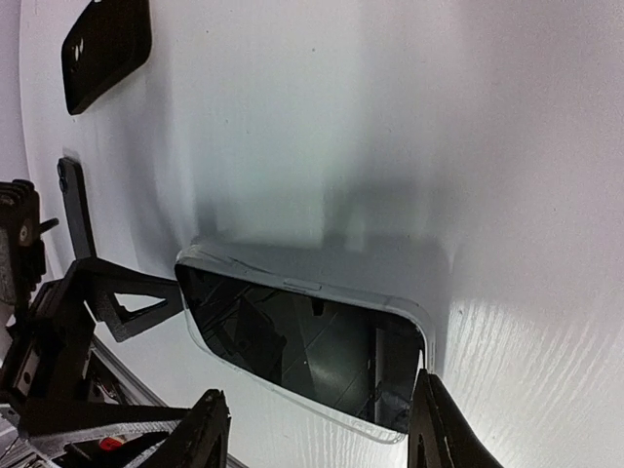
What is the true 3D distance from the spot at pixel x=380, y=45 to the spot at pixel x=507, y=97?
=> Somewhere around 1.8 in.
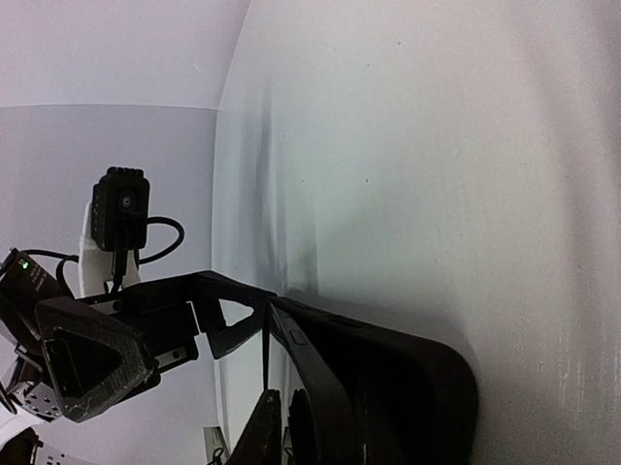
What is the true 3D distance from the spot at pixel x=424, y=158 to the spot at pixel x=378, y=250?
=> Somewhere around 1.3 in.
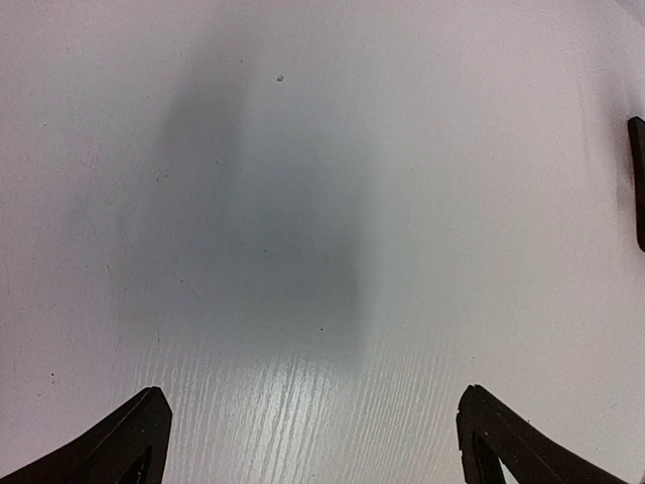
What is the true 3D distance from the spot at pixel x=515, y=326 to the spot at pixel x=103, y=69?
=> Somewhere around 12.6 in.
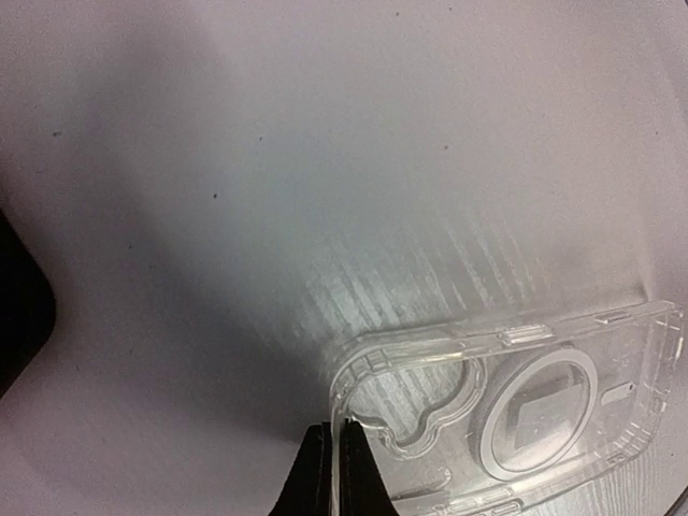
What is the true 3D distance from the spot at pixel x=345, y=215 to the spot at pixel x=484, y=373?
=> Somewhere around 2.6 in.
